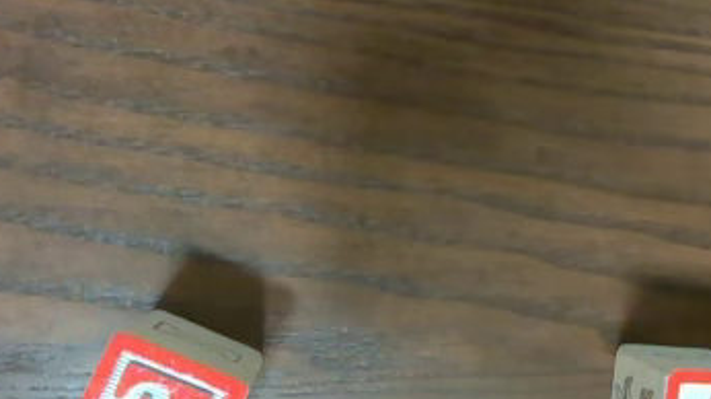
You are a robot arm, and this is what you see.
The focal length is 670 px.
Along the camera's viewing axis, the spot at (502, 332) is 7 inches out.
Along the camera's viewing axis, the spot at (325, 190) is 7 inches out.
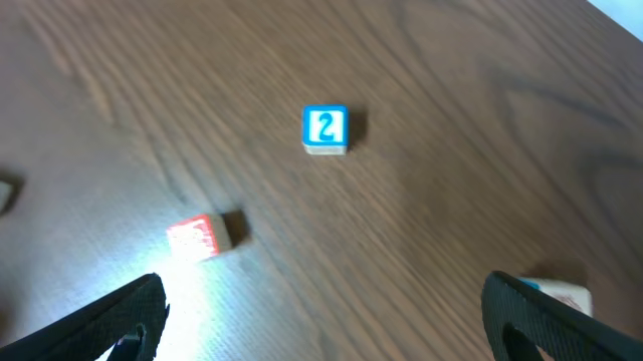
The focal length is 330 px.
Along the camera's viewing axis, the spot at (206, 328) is 10 inches out.
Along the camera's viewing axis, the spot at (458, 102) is 10 inches out.
